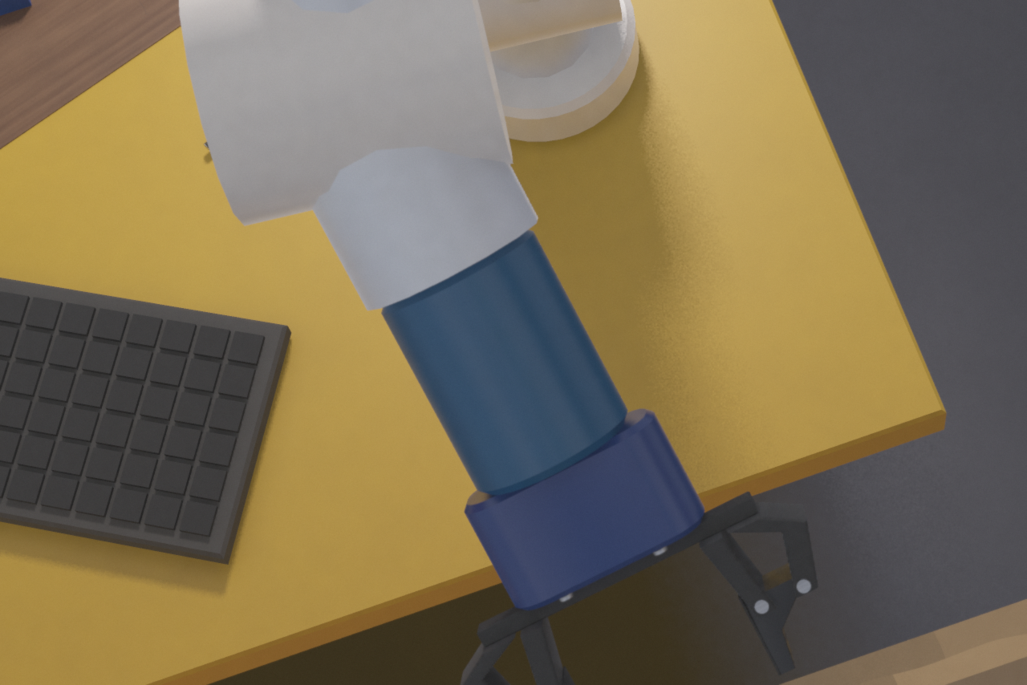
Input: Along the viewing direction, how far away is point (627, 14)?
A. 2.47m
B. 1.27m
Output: B
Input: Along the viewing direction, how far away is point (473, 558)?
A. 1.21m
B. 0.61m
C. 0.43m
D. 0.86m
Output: A
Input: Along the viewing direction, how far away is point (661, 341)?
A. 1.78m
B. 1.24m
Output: B
